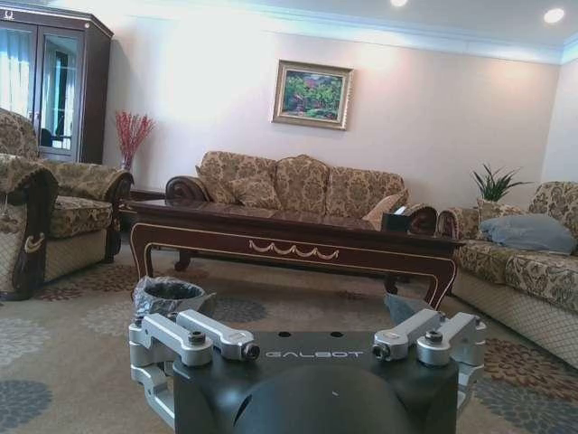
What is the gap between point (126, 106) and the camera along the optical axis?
377.4cm

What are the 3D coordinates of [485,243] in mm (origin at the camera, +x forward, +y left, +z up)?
(2302, -1316, -162)

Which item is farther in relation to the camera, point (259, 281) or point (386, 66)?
point (386, 66)

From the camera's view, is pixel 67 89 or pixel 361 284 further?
pixel 67 89

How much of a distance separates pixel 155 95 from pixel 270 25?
4.651 ft

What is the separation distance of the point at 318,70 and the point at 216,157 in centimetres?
142.1

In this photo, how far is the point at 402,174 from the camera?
3.840 m

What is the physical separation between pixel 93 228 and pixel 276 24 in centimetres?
283.1

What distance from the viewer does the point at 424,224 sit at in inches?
116.09

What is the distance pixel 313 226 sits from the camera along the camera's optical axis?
176.3cm

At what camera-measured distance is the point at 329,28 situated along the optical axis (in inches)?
145.40

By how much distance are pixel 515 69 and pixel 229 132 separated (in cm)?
313.4

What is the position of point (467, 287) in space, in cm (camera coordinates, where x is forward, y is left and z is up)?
(240.9, -125.3, -47.3)

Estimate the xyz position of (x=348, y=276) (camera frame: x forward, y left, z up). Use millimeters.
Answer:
(2893, -520, -467)

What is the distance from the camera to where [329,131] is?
380.1 cm

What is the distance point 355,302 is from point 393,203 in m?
1.160

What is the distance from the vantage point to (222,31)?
3693mm

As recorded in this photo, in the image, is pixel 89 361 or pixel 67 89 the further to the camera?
pixel 67 89

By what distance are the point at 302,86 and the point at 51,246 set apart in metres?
2.847

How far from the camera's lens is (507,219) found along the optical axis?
2.275 m

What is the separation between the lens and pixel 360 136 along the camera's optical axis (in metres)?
3.806

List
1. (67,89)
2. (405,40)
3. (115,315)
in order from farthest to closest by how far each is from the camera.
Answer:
(405,40), (67,89), (115,315)

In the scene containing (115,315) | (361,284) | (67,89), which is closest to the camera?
(115,315)
